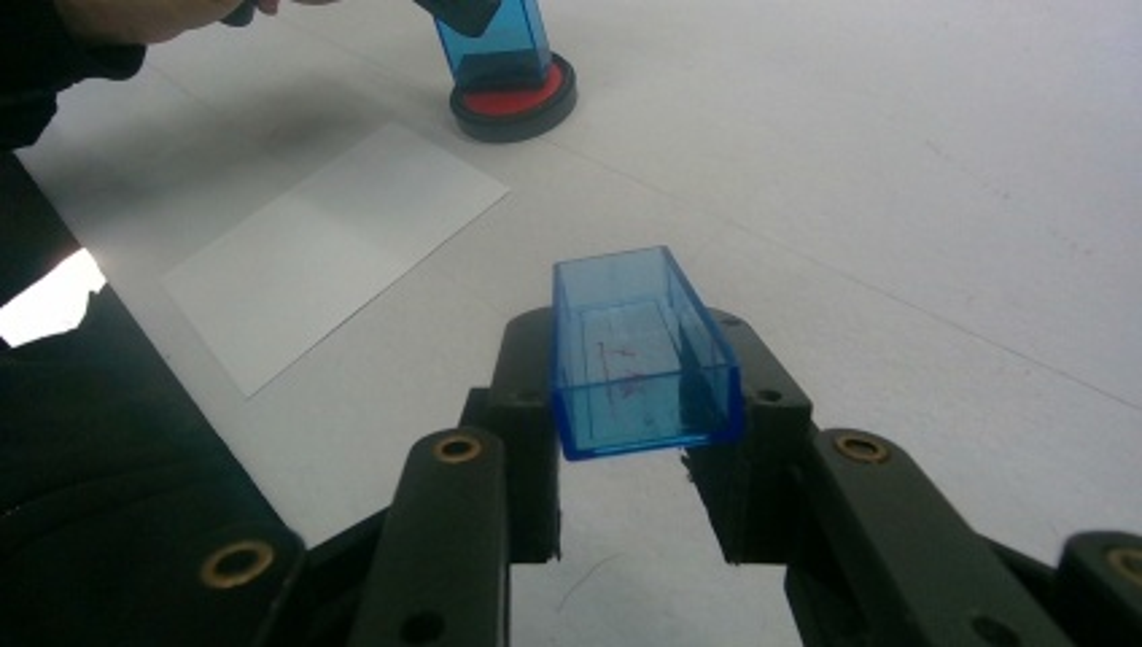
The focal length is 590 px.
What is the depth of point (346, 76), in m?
0.373
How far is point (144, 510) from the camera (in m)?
0.203
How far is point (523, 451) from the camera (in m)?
0.078
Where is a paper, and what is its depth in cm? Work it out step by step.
Pixel: (316, 254)
Opposite edges: (205, 338), (446, 152)
Size in the image = sqrt((446 - 205)^2 + (338 - 152)^2) = 304 px
True size: about 14.5 cm
Distance = focal length * true size / size in the image = 590 * 14.5 / 304 = 28.1 cm
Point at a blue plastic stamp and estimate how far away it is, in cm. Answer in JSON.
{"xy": [663, 392], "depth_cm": 7.9}
